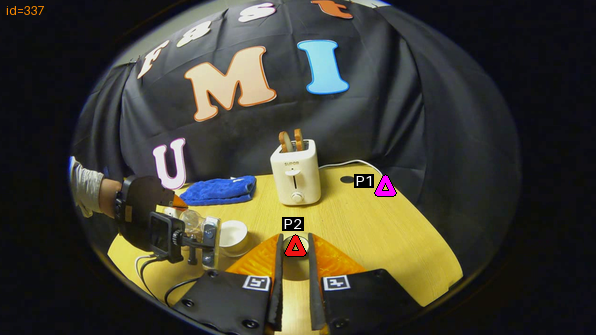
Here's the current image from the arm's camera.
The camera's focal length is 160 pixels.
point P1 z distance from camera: 44 centimetres.
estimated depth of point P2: 13 centimetres.
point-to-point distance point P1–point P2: 43 centimetres.
